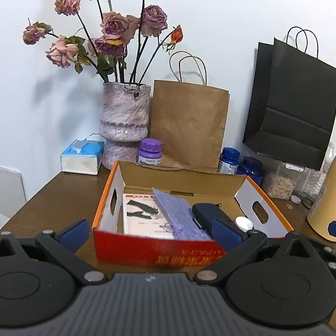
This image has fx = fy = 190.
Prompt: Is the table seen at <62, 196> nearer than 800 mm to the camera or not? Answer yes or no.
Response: yes

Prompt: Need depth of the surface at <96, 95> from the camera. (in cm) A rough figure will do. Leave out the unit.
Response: 54

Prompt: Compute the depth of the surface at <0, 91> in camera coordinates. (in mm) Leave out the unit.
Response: 522

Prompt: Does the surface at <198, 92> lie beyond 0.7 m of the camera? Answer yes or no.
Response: no

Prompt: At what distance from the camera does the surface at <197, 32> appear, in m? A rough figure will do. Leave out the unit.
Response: 0.45

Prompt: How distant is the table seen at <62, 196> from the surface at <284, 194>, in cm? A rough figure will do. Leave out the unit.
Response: 62

